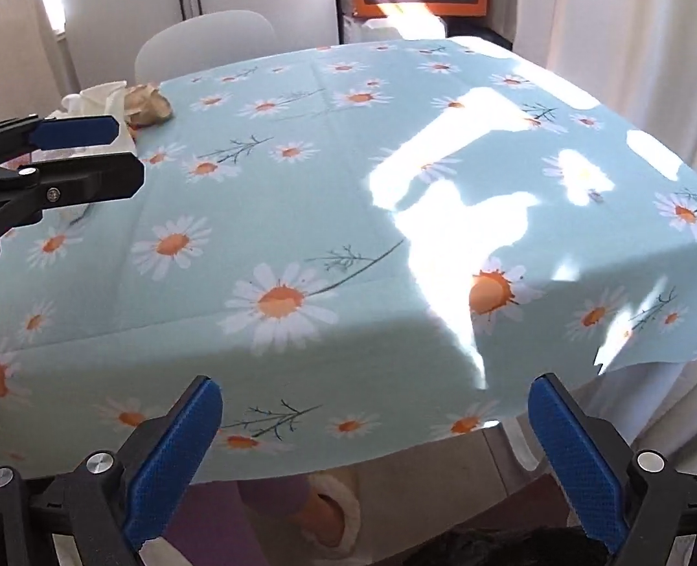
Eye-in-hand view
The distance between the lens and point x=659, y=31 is 17.2 inches.
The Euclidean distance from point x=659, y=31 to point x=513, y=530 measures 31.8 inches.
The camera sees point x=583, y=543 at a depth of 12.4 inches.
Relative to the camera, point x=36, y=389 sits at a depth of 7.2 inches.
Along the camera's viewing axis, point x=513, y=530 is 12.4 inches out.
